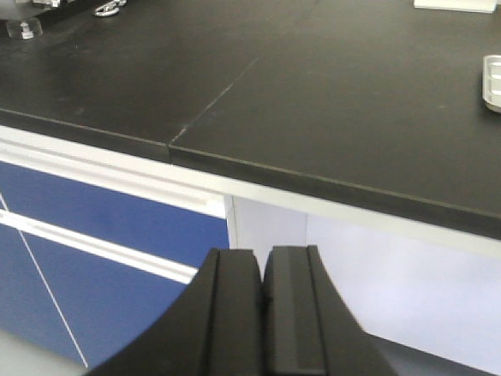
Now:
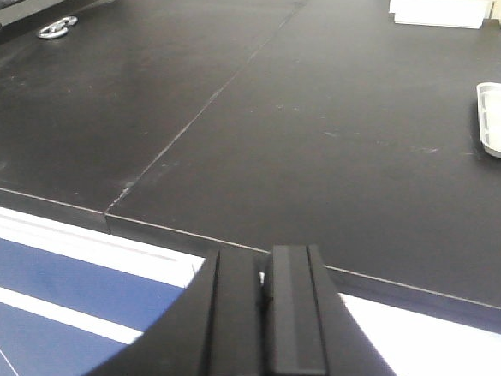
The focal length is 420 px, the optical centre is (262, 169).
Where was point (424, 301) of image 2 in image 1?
[427, 210]
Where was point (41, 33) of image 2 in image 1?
[96, 12]
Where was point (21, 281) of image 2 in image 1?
[81, 221]
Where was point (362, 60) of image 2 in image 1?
[383, 37]
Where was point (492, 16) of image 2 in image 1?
out of view
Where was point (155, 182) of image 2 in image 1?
[207, 125]
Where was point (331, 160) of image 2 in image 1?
[353, 112]
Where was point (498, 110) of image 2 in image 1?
out of view
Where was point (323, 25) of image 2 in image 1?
[348, 8]
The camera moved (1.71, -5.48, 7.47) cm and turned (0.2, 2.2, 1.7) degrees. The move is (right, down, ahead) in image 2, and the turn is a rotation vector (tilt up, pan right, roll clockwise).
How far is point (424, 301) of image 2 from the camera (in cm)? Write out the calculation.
Match in image 1: (427, 210)
Lens distortion: small
Corrected for the turn = (427, 210) rotated by (-0.2, -2.2, -1.7) degrees = (410, 206)
Disparity in y = 206 - 301 = -95 px
Pixels from centre = 206 - 169 = 37 px
Depth = (focal length * move down - pixels from centre * move ahead) / disparity = (420 * (-5.48) - 37 * 7.47) / (-95) = (-2301.6 - 276.39) / (-95) = -2577.99 / (-95) = 27.1 cm
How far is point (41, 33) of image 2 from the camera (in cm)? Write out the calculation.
Match in image 1: (96, 12)
Lens distortion: small
Corrected for the turn = (96, 12) rotated by (-0.2, -2.2, -1.7) degrees = (73, 16)
Disparity in x = 73 - 41 = 32 px
Pixels from centre = 73 - 262 = -189 px
Depth = (focal length * move right - pixels from centre * move ahead) / disparity = (420 * 1.71 - (-189) * 7.47) / 32 = (718.2 - (-1411.83)) / 32 = 2130.03 / 32 = 66.6 cm
